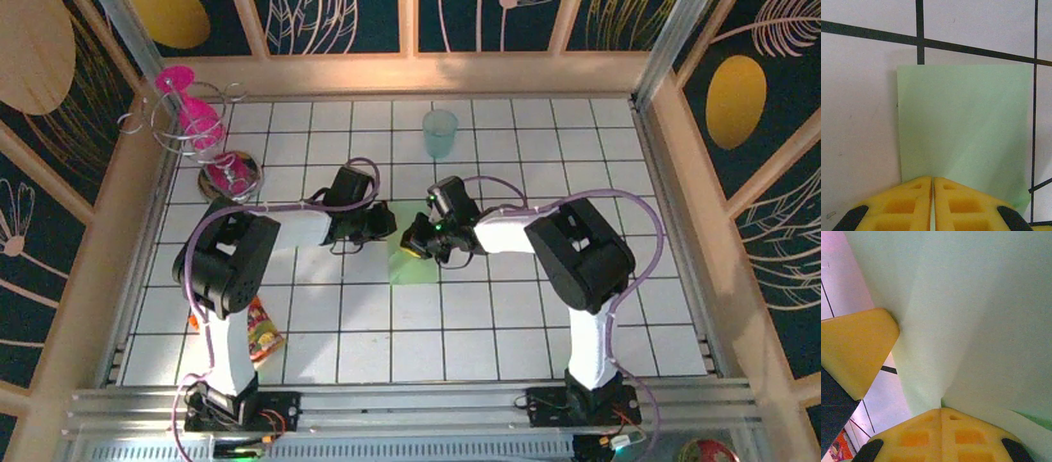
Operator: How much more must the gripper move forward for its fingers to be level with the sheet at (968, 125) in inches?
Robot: 1.0 inches
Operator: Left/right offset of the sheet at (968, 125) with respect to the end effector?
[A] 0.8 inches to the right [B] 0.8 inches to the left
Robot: A
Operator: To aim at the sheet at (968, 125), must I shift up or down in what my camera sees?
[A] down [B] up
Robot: B
